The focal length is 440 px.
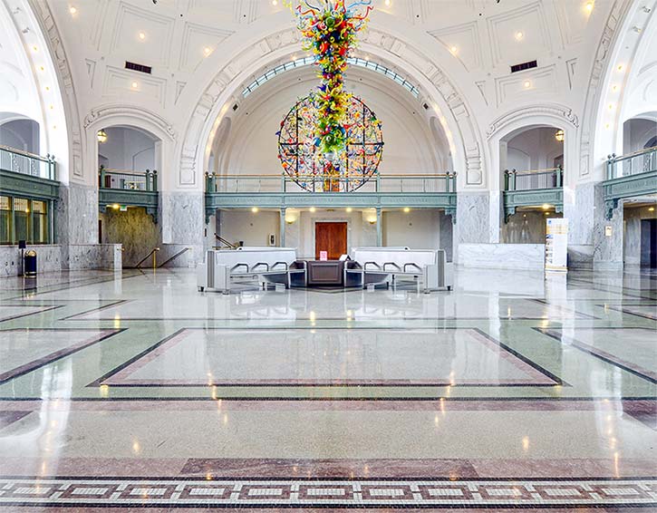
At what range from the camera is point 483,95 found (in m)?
20.8

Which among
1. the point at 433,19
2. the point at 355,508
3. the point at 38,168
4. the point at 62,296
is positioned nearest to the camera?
the point at 355,508

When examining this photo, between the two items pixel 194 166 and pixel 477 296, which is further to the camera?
pixel 194 166

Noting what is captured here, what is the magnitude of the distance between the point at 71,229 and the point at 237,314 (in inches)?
582

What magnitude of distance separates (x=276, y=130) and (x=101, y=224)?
432 inches

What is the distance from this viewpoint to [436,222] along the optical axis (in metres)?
26.2

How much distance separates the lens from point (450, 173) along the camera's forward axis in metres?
22.7

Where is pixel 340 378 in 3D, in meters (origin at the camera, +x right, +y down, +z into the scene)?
(0.10, 0.98, 3.55)

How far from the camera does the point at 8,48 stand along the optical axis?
1747 centimetres

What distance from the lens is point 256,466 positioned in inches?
85.5

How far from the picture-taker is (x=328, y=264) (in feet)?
36.9

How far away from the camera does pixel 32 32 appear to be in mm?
16172

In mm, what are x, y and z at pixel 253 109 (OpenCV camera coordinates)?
(-4401, -8616, 25734)

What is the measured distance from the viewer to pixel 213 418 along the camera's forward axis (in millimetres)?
2760

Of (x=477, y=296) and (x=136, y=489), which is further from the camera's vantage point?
(x=477, y=296)

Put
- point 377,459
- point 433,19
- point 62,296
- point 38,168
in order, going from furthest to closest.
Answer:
point 433,19 > point 38,168 > point 62,296 > point 377,459

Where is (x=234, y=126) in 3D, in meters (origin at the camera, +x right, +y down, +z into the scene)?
(-5.45, -7.52, 25.42)

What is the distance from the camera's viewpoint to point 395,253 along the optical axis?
39.8ft

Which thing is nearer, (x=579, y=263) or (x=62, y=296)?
(x=62, y=296)

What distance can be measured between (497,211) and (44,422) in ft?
68.5

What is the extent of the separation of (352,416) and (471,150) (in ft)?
67.7

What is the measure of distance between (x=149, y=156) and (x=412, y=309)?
74.6 ft

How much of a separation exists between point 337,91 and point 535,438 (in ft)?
26.1
